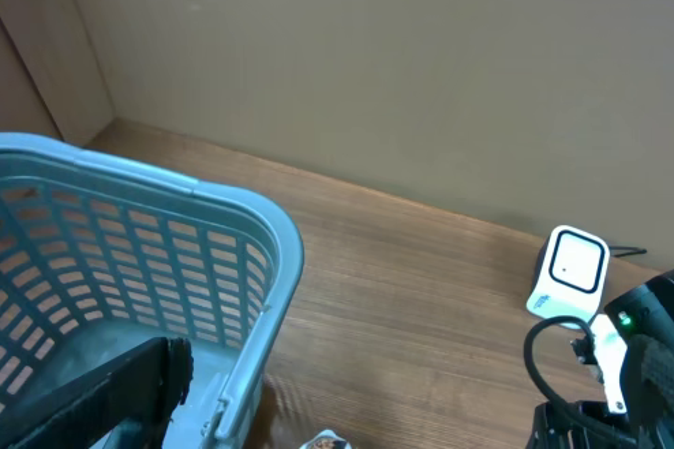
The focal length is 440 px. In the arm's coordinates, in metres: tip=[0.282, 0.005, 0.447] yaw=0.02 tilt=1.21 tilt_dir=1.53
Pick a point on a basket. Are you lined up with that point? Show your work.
Basket: at (123, 253)
Spot straight below the gripper: below the image
Error right in the image ≈ -0.223 m
Error up in the image ≈ 0.211 m
Image right, in the arm's axes = (cos(yaw), sin(yaw)) = (cos(0.02), sin(0.02)) = (1.000, 0.020)
Image up, in the arm's axes = (-sin(yaw), cos(yaw)) = (-0.020, 1.000)
Move = error right × image right + error up × image up = -0.223 × (1.000, 0.020) + 0.211 × (-0.020, 1.000) = (-0.227, 0.207) m
New position = tip + move = (0.282, 0.005) + (-0.227, 0.207) = (0.055, 0.212) m
Length of the move = √((-0.227)² + 0.207²) = 0.307 m
Lined up (within 0.02 m)? 0.307 ≥ 0.02, so no
